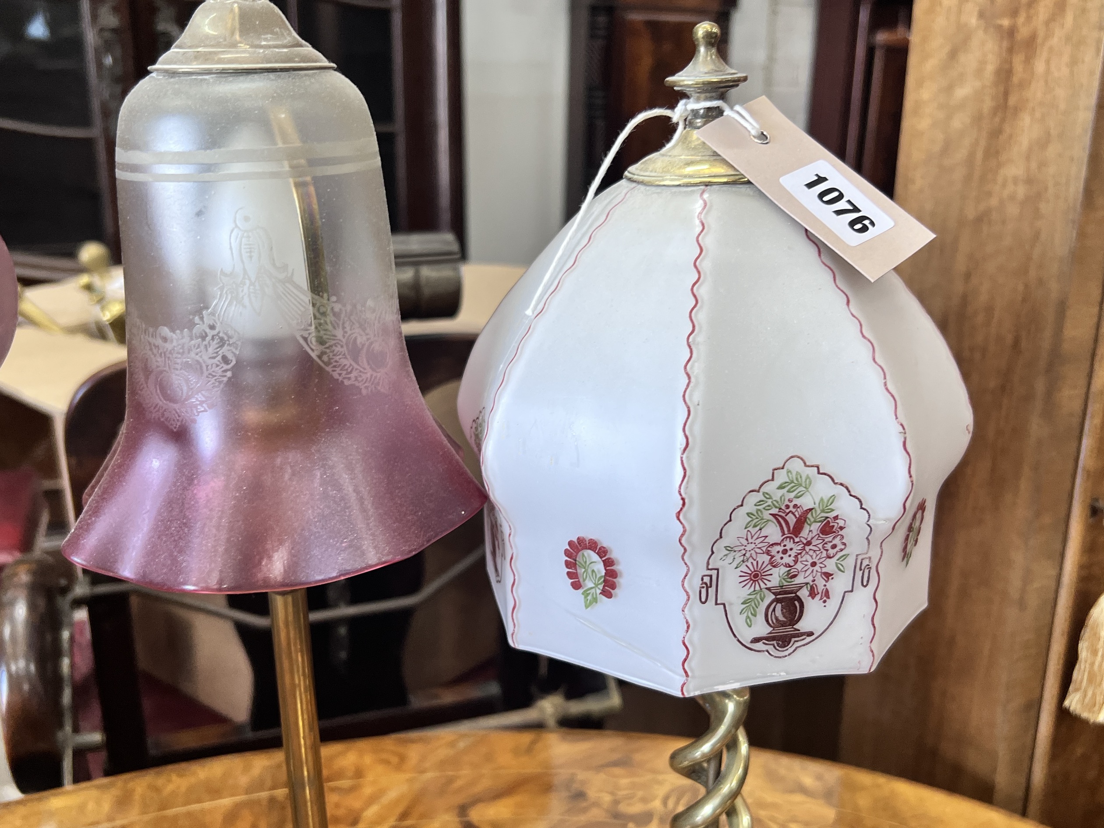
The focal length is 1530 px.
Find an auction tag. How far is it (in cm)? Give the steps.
Location: (819, 190)
Edges: (718, 119), (907, 256)
Span in the image = √((907 − 718)² + (256 − 119)²) = 233 px
Physical span ≈ 8.1 cm
Distance = focal length × physical span ÷ span in the image = 1530 × 8.1 ÷ 233 = 53.2 cm
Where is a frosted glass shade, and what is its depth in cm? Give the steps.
Location: (263, 345)
Edges: (241, 0), (281, 587)
Span in the image = √((281 − 241)² + (587 − 0)²) = 588 px
Physical span ≈ 18.8 cm
Distance = focal length × physical span ÷ span in the image = 1530 × 18.8 ÷ 588 = 48.9 cm
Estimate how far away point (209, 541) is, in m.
0.48
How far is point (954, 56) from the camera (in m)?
0.65
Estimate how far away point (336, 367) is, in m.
0.50
